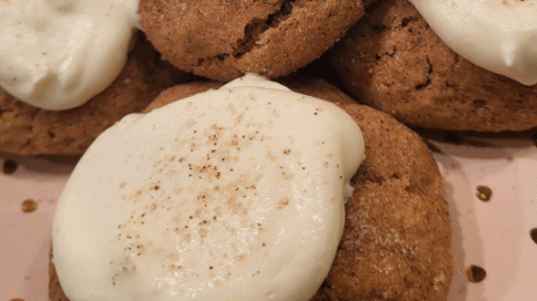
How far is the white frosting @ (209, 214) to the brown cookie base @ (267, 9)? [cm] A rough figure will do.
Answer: Best guess: 5 centimeters.
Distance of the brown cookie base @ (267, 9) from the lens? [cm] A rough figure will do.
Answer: 22 centimeters.
